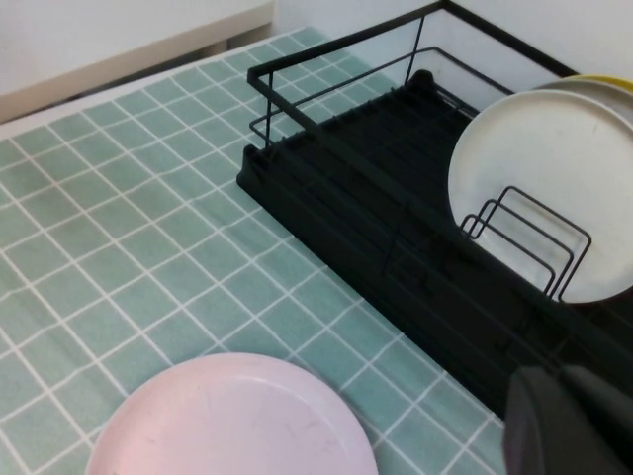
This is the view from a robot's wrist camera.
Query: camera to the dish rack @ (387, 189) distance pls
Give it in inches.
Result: The camera is 18.8 inches from the dish rack @ (387, 189).
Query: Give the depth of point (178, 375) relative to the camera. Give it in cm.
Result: Maybe 46.2 centimetres.
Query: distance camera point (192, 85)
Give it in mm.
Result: Depth: 756 millimetres.
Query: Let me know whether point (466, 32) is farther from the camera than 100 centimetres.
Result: No.
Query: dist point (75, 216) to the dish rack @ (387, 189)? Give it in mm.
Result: That's roughly 311 millimetres.
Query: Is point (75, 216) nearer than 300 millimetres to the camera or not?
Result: No.
